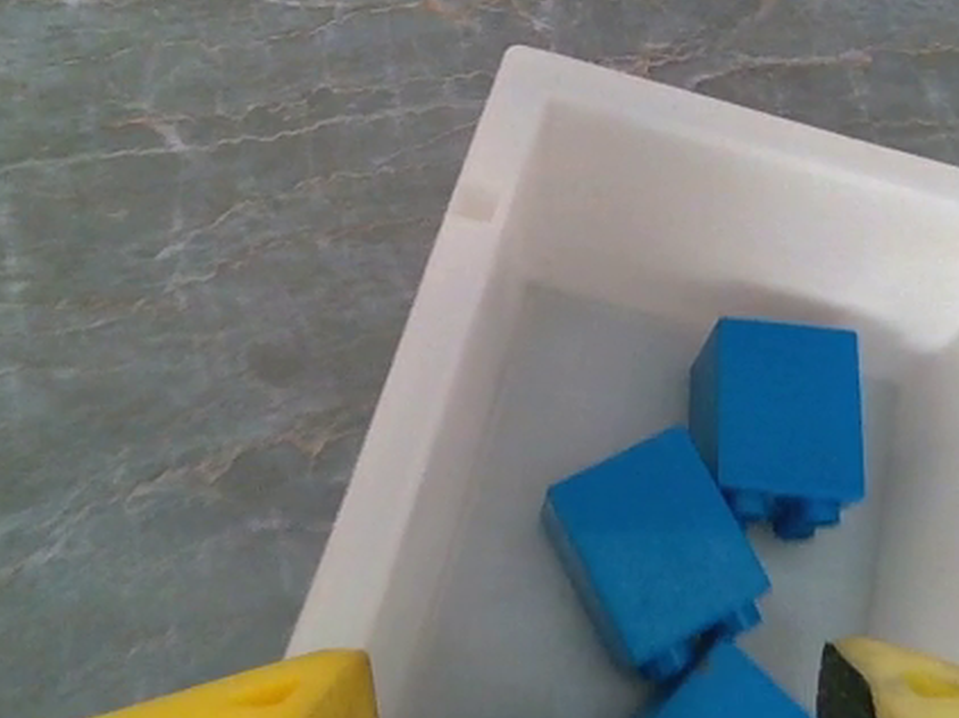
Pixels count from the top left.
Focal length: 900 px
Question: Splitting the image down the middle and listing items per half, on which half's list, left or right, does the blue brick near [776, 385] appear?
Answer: right

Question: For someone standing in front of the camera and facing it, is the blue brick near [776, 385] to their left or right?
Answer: left

